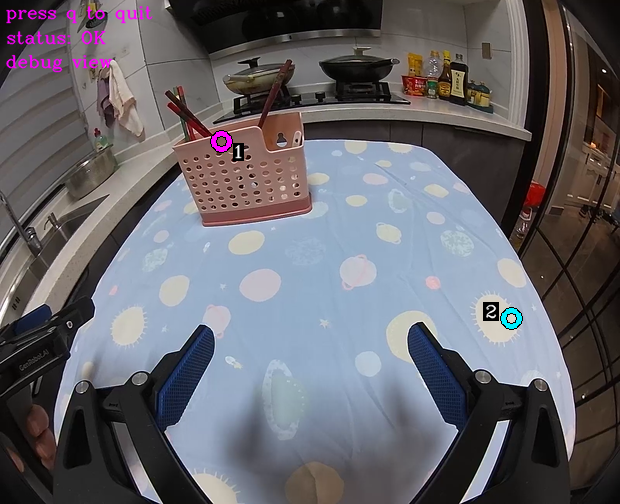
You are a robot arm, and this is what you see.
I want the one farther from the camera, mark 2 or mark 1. mark 1
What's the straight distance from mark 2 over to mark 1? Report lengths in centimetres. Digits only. 41.0
